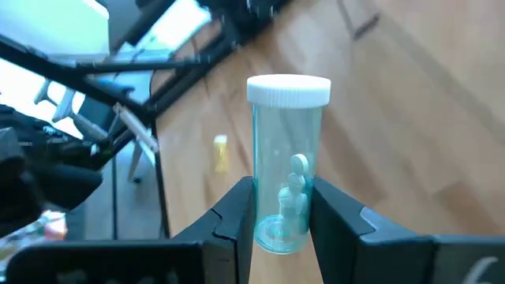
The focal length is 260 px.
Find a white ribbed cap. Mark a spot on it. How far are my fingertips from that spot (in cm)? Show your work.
Where the fingertips would meet: pixel (282, 186), depth ≈ 10.9 cm
White ribbed cap: pixel (279, 90), depth ≈ 8.0 cm
Ahead = object depth − fingertip depth = 8.0 − 10.9 = -2.9 cm
Right of the fingertips ≈ -0.4 cm
Down from the fingertips ≈ -3.5 cm
Distance = √(ahead² + right² + down²) = √((-2.9)² + (-0.4)² + (-3.5)²) = 4.6 cm
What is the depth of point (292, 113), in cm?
8.4
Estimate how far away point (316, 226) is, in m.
0.087
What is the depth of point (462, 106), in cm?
32.0
